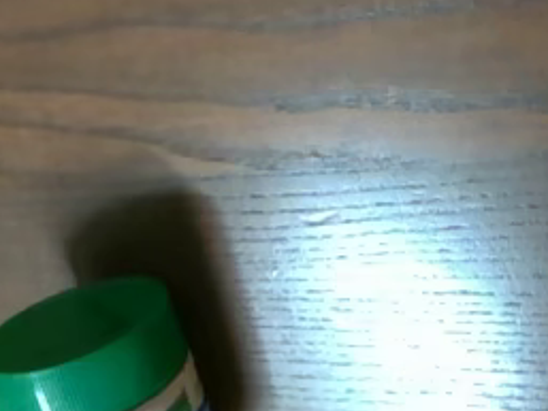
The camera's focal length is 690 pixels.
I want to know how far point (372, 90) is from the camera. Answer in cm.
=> 21.2
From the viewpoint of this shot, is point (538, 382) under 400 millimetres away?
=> yes
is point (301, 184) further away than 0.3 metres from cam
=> no
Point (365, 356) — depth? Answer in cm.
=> 25.0
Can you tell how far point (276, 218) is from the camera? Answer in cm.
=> 24.0
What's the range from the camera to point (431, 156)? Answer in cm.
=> 21.4
